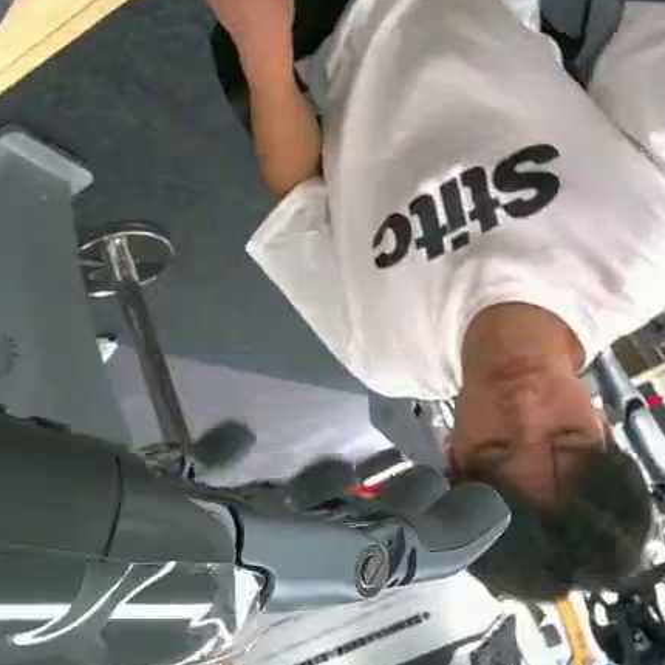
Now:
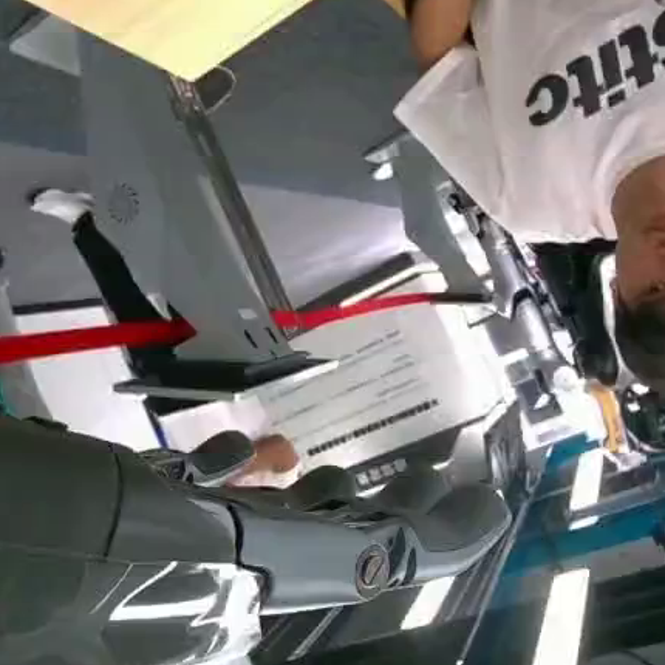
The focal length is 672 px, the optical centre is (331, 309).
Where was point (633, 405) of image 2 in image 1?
[601, 618]
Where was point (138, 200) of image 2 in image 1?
[17, 352]
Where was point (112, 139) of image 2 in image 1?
[0, 290]
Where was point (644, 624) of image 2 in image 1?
out of view
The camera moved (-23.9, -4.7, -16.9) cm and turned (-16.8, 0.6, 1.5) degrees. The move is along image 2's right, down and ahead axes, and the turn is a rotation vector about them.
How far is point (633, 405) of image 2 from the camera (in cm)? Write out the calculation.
In image 1: (601, 618)
Lens distortion: small
Corrected for the turn = (601, 618) rotated by (16.8, -0.6, -1.5) degrees = (576, 395)
Shift in x = 576 - 633 = -57 px
Pixels from centre = 576 - 331 = 245 px
Depth = (focal length × move right - pixels from centre × move ahead) / shift = (672 × (-23.9) - 245 × (-16.9)) / (-57) = (-16060.8 - (-4140.5)) / (-57) = -11920.3 / (-57) = 209.1 cm
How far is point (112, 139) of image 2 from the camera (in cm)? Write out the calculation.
In image 1: (0, 290)
Lens distortion: small
Corrected for the turn = (0, 290) rotated by (16.8, -0.6, -1.5) degrees = (-29, 94)
Shift in x = -29 - 112 = -141 px
Pixels from centre = -29 - 331 = -360 px
Depth = (focal length × move right - pixels from centre × move ahead) / shift = (672 × (-23.9) - (-360) × (-16.9)) / (-141) = (-16060.8 - 6084) / (-141) = -22144.8 / (-141) = 157.1 cm
